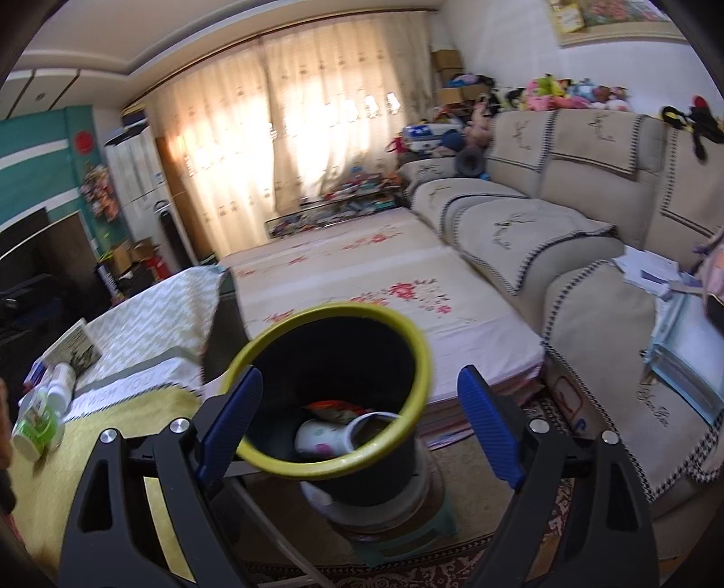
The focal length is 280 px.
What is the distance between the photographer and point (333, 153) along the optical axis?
2.46m

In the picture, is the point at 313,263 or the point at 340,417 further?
the point at 313,263

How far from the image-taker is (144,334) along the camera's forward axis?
0.34 meters

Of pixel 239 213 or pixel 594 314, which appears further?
pixel 239 213

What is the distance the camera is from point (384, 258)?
1580mm

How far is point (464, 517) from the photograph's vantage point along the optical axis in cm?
54.7

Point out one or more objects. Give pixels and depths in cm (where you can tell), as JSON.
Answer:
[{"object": "bench", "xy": [135, 430]}, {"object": "bin", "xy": [330, 397], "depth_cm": 41.0}]

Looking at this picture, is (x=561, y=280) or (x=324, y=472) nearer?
(x=324, y=472)

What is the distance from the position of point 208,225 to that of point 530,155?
2.92 m

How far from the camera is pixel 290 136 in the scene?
2321mm

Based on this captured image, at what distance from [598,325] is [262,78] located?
3.00 meters

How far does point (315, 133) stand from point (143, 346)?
2609 mm

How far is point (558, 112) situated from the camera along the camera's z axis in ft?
3.18

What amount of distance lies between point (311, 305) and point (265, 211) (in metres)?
1.75

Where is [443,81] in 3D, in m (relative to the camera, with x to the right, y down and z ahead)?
(0.821, -2.106, 2.045)

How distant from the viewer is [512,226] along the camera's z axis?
0.89 m

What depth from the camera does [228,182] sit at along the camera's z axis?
2.42 metres

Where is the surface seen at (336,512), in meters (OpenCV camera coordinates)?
(-0.036, 0.337, 0.335)
